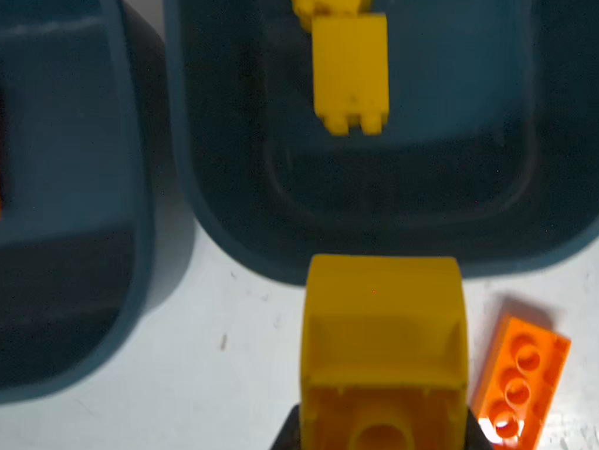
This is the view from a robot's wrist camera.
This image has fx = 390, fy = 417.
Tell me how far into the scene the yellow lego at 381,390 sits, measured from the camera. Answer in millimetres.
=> Around 74 millimetres.
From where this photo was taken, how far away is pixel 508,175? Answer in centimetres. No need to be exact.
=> Roughly 18 centimetres.
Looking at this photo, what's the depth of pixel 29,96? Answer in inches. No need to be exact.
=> I'd estimate 9 inches.
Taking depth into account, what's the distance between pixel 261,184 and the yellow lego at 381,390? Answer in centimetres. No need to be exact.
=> roughly 13 centimetres
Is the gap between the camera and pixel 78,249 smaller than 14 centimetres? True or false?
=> false
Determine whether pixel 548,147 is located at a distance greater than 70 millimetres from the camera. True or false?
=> true
